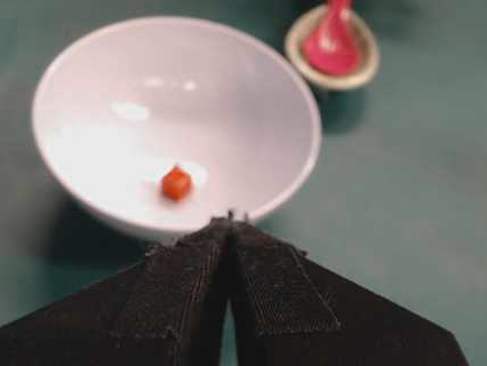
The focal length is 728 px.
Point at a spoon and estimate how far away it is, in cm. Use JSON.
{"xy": [334, 31], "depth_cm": 36.2}
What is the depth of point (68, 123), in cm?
29.2
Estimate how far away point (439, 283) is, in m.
0.300
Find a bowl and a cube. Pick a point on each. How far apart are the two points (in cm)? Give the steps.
Bowl: pixel (78, 95), depth ≈ 30.0 cm
Cube: pixel (176, 184), depth ≈ 29.7 cm
Difference in the image plane ≈ 5.5 cm
Depth difference = 30.0 - 29.7 = 0.3 cm
Straight-line distance = √(difference in the image plane² + depth difference²) = √(5.5² + 0.3²) = 5.5 cm
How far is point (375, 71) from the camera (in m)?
0.383
